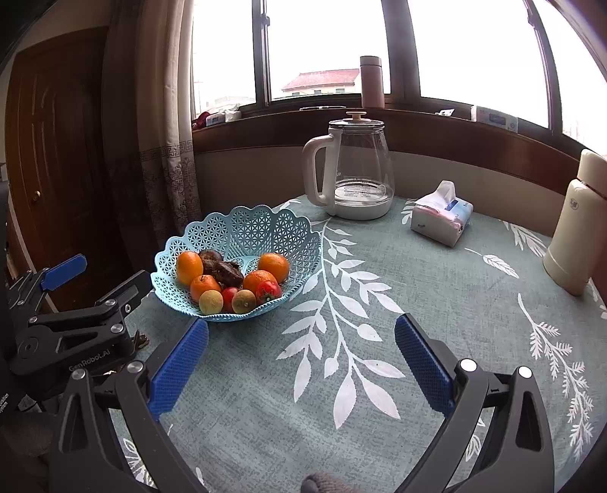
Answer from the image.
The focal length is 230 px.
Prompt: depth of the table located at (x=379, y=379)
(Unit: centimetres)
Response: Approximately 17.8 centimeters.

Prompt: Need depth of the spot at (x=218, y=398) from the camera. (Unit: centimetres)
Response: Approximately 16.5 centimeters.

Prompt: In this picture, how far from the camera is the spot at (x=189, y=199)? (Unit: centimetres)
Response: The depth is 89.8 centimeters.

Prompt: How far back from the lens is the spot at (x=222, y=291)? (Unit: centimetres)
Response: 26.4 centimeters or so.

